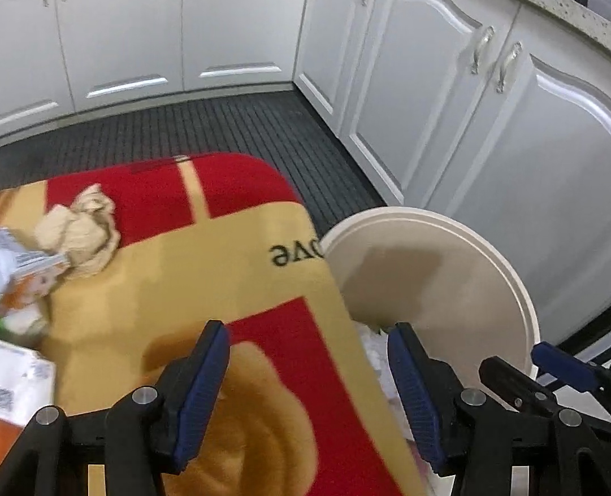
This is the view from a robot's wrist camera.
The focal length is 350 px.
The direct distance between the spot at 295,383 and the cloth-covered table at 211,245 works out to 113 millimetres.
The vector from the spot at 215,372 to the spot at 147,444 has a length of 41 millimetres.
Seen from the camera, the cloth-covered table at 211,245 lies at a depth of 242 millimetres.
The z-distance from the camera to the spot at 308,413 is 182 millimetres.
In this image, the depth of the spot at 295,383 is roughly 192 millimetres.
